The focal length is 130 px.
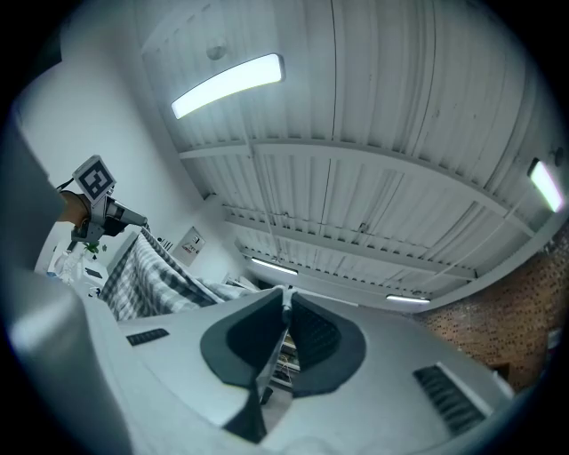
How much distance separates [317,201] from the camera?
164.7 centimetres

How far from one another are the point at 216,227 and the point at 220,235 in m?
0.231

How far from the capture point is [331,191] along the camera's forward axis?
1.459 m

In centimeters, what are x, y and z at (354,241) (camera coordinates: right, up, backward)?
(104.4, -22.1, -195.7)

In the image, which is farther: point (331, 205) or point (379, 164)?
point (331, 205)

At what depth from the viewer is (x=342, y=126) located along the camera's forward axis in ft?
3.024

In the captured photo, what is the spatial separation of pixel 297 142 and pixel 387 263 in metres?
2.091

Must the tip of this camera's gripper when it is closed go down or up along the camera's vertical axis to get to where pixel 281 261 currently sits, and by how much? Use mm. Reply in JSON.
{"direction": "down", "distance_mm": 877}

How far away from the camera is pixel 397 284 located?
248.2 centimetres

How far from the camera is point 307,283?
3.514 metres

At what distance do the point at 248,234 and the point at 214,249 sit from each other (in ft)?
2.837

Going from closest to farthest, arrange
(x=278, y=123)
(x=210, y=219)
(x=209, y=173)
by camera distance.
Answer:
(x=278, y=123)
(x=209, y=173)
(x=210, y=219)

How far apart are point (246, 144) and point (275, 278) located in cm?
347.0

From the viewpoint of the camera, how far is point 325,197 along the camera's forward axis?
5.110 ft

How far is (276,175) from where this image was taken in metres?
1.565

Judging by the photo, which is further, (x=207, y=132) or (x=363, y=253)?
(x=363, y=253)

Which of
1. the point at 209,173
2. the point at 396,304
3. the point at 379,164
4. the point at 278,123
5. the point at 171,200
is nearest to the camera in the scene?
the point at 379,164

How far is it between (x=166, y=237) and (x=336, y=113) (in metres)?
2.624

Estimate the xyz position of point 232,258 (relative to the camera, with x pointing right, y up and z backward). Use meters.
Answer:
(-1.488, -0.837, -3.396)

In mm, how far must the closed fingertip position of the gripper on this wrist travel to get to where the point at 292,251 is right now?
2930

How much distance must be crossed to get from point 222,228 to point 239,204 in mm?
720

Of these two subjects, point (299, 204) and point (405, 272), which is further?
point (405, 272)

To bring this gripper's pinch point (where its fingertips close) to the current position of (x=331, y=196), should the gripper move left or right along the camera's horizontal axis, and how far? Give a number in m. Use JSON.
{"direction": "right", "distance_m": 0.522}

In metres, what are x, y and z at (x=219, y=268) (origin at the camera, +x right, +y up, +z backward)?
(-1.609, -0.980, -2.856)

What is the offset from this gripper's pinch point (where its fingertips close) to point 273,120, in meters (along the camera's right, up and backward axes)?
(-0.129, 1.068, -0.957)

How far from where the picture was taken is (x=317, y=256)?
273.1 centimetres

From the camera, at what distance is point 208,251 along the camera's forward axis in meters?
2.357
